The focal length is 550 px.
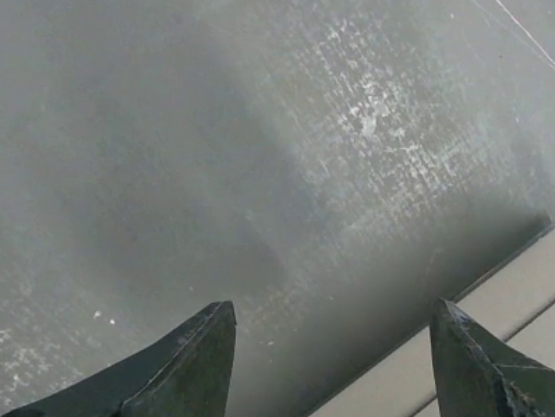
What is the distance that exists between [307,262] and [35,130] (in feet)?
0.303

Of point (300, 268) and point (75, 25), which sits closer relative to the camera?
point (75, 25)

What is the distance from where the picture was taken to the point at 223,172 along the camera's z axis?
17.6cm

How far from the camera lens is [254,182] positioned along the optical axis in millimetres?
179

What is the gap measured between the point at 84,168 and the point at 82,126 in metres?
0.012

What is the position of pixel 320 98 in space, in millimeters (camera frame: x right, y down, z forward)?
(14, -36, 180)

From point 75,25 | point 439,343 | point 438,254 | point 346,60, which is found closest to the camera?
point 439,343

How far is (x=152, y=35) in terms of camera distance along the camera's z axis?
16.3 cm

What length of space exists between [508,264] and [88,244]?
0.496 ft

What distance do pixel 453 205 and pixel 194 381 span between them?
5.10 inches

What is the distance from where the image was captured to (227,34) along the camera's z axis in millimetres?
169

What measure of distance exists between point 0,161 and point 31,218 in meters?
0.018

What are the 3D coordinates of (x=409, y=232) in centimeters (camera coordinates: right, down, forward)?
(4.9, 0.9, 19.8)

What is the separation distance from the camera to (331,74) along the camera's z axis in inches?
7.08

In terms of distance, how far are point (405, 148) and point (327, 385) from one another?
0.092 m

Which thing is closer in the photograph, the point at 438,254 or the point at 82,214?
the point at 82,214

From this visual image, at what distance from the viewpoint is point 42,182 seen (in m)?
0.162

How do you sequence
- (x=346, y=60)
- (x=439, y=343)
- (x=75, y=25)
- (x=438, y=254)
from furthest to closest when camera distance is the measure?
(x=438, y=254), (x=346, y=60), (x=75, y=25), (x=439, y=343)

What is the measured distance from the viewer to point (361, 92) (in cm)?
18.4

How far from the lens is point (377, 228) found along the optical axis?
19.4 cm

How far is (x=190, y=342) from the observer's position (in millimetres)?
112

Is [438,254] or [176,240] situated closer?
[176,240]

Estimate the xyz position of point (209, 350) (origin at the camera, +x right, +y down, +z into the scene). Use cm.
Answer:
(-1.5, 3.2, 12.1)
